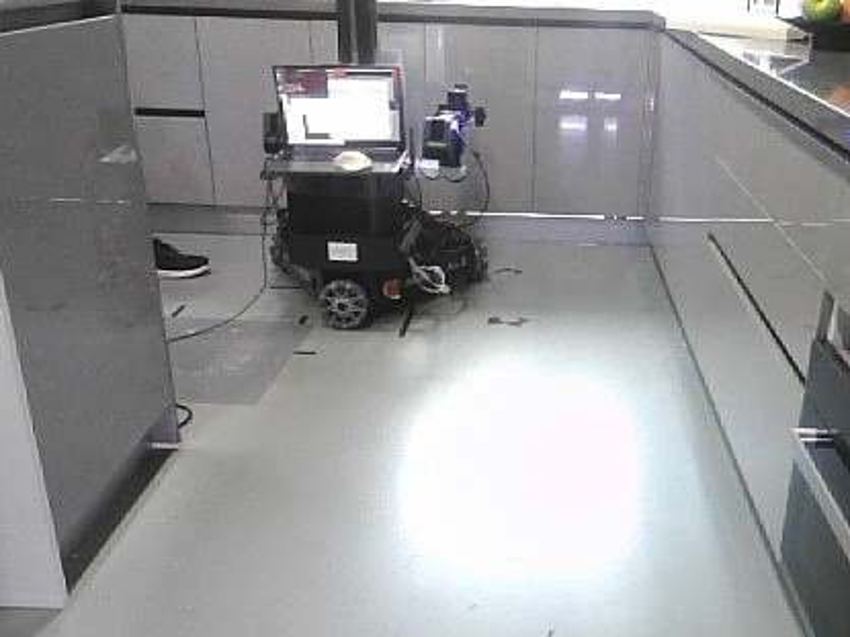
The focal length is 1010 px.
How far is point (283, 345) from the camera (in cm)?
285.0
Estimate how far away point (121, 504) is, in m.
2.00
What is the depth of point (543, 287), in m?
3.39
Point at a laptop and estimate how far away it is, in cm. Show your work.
Pixel: (338, 107)
Edge pixels: (283, 114), (402, 114)
Apparent span = 402 - 283 = 119 px
True span: about 34.2 cm
Distance from the camera = focal length * true span / apparent span = 1010 * 34.2 / 119 = 290.3 cm
